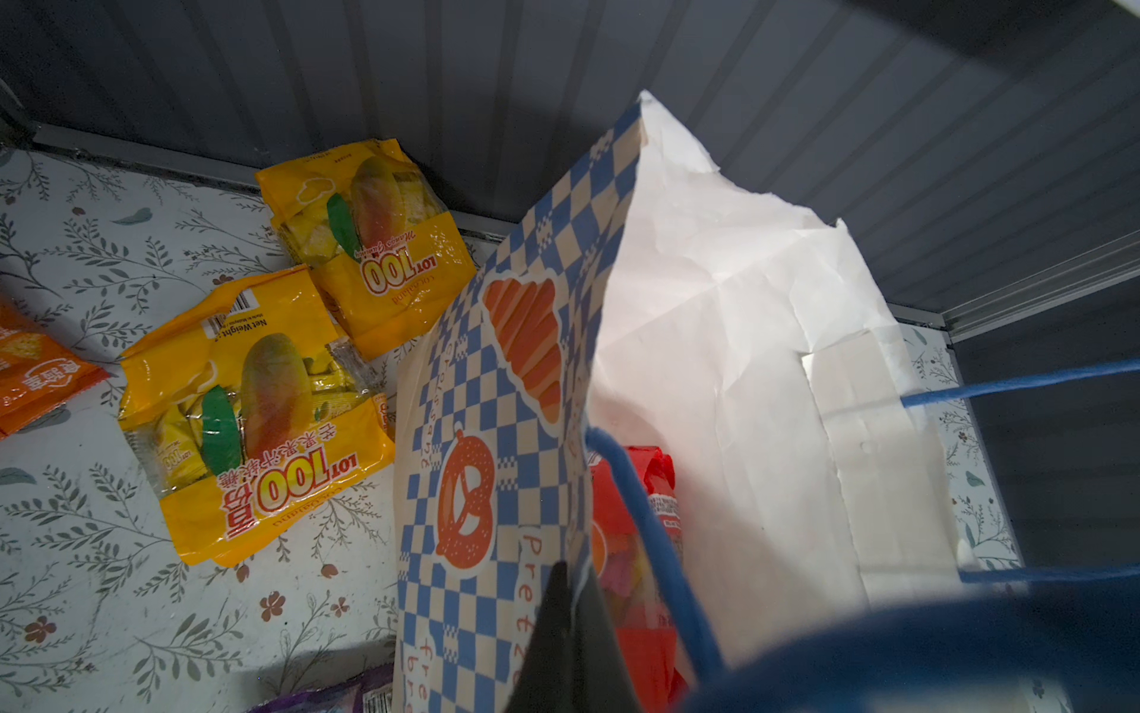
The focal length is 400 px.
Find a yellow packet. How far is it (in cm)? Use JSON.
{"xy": [247, 451], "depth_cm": 26.8}
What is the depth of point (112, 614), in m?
0.268
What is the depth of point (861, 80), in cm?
32.6
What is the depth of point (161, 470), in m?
0.251
